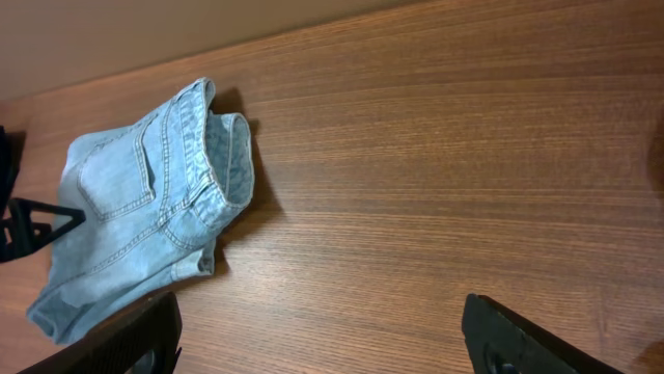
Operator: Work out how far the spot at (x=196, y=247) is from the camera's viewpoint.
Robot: 0.346 m
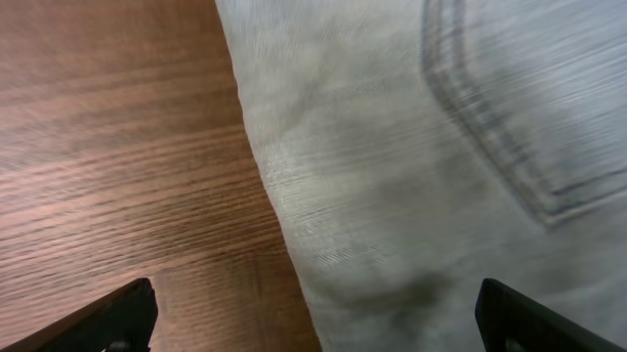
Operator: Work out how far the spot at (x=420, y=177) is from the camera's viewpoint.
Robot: 0.140 m
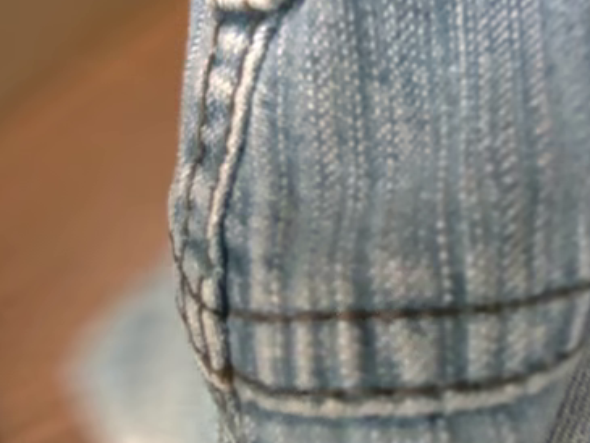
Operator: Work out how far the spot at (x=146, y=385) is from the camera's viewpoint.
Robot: 0.281 m
